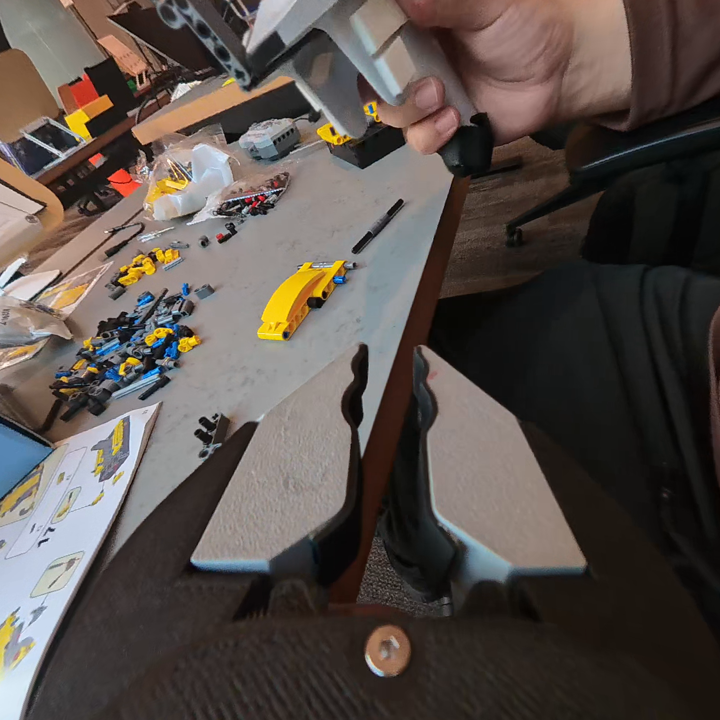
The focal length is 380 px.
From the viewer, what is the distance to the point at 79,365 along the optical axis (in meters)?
0.349

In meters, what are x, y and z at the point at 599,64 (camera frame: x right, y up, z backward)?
(0.146, 0.177, -0.230)

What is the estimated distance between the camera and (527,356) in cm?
27.8

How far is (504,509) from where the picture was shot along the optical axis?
6.9 centimetres

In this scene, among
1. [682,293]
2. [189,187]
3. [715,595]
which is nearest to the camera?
[715,595]

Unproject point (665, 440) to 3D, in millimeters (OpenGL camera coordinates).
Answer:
(172, -46, -196)

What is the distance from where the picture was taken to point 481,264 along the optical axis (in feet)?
4.378

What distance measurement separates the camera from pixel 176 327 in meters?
0.328

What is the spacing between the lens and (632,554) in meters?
0.059

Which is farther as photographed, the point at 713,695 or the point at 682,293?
the point at 682,293

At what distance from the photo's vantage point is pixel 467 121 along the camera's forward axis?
0.803ft

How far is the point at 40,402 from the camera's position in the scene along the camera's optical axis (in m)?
0.346

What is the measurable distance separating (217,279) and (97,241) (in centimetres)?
44.2

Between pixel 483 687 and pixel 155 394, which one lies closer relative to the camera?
pixel 483 687

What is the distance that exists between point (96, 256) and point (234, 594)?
0.690 meters

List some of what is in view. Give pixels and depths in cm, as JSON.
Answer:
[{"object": "yellow curved assembly", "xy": [302, 299], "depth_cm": 26.8}, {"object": "open instruction booklet", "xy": [37, 520], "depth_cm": 23.4}, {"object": "black marker", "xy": [378, 225], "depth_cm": 30.8}, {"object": "beam", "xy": [203, 29], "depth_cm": 15.1}]

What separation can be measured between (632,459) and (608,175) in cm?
20.2

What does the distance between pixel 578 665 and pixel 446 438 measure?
0.048 meters
